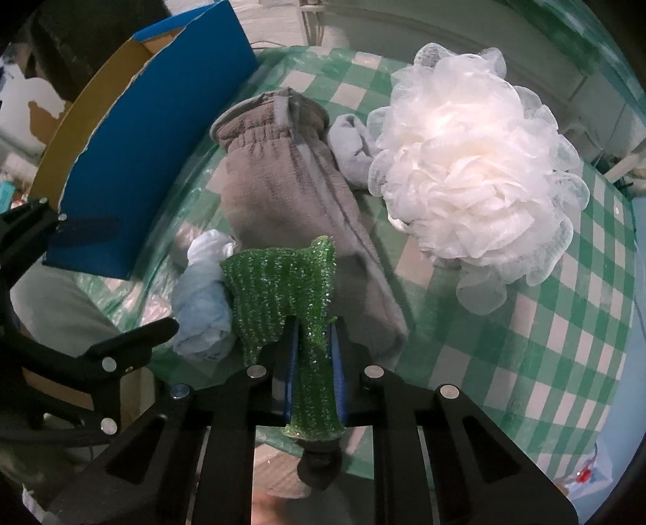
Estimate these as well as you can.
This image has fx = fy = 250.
<question>The point at (x=320, y=376) — depth? A rough figure will do. Don't use digits.</question>
<answer>Eleven centimetres</answer>
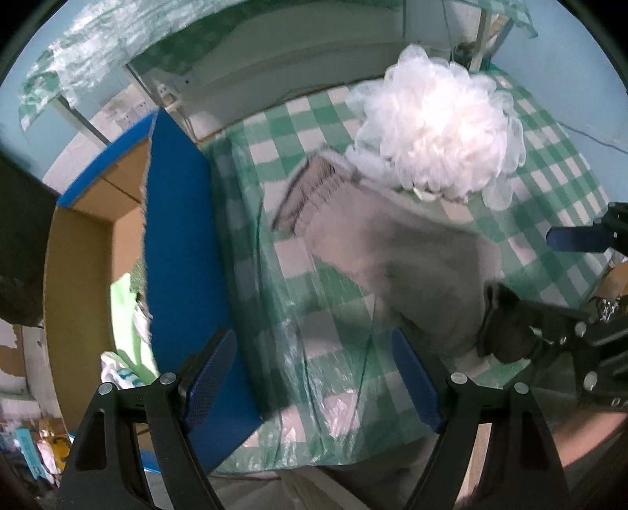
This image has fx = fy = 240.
<question>The point at (x=421, y=393) — depth? A rough figure will do. Don't use digits.</question>
<answer>Eight centimetres</answer>
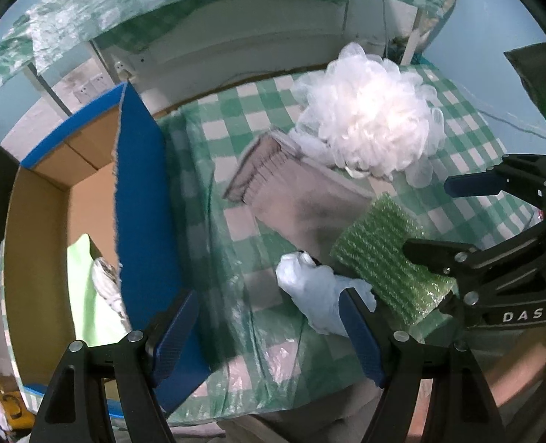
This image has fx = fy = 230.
<question>The point at (x=143, y=167) — depth? A rough figure will do. Don't use digits.</question>
<answer>Eighteen centimetres</answer>
